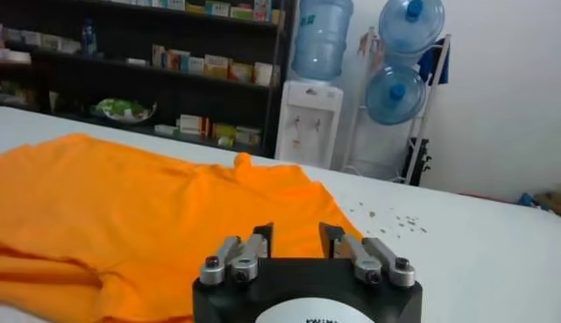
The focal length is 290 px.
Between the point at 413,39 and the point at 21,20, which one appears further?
the point at 21,20

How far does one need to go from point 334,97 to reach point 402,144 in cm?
61.9

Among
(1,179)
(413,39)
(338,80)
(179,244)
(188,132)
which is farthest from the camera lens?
(188,132)

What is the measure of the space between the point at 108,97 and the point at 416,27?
1.90 meters

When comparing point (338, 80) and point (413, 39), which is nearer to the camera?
point (413, 39)

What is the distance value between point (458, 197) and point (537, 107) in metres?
1.53

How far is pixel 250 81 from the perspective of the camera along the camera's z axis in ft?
5.50

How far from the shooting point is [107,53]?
188.1 cm

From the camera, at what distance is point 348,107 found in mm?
1693

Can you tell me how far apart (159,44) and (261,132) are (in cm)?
84.1

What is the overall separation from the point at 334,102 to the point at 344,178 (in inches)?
35.83

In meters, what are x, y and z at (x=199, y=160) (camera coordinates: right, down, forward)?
(-0.154, -0.008, 0.531)

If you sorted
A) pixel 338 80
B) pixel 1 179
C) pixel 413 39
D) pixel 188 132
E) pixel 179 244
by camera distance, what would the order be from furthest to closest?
pixel 188 132 → pixel 338 80 → pixel 413 39 → pixel 1 179 → pixel 179 244

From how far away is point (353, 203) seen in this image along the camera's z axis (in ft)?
1.49

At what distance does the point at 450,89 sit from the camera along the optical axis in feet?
5.31

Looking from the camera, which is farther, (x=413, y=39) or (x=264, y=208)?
(x=413, y=39)

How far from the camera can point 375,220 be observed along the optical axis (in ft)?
1.34

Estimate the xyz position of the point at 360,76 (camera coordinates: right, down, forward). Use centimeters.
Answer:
(43.5, -49.6, 164.0)

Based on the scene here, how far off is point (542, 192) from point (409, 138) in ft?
2.83

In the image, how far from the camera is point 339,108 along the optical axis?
140.1 cm

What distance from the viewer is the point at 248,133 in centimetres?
176.7

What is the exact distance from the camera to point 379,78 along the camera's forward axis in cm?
134.9

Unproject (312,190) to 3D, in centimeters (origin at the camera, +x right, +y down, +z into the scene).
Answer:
(4.6, 4.0, 46.6)
